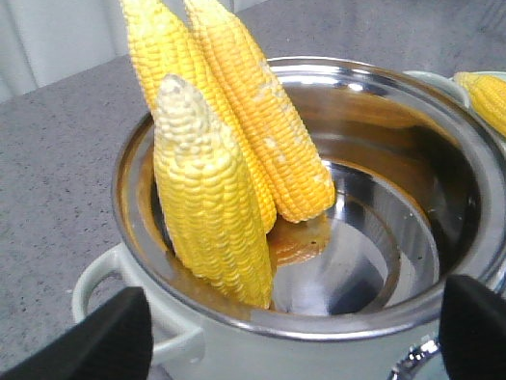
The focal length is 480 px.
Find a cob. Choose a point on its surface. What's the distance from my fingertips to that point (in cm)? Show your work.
Where the fingertips would meet: pixel (297, 312), depth ≈ 12.0 cm
Cob: pixel (206, 192), depth ≈ 21.0 cm
Ahead = object depth − fingertip depth = 21.0 − 12.0 = 9.0 cm
Right of the fingertips ≈ -4.0 cm
Down from the fingertips ≈ -3.0 cm
Distance = √(ahead² + right² + down²) = √(9.0² + (-4.0)² + (-3.0)²) = 10.3 cm
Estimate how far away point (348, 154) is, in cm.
39.5
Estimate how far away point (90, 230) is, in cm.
42.8
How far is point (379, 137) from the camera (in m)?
0.373
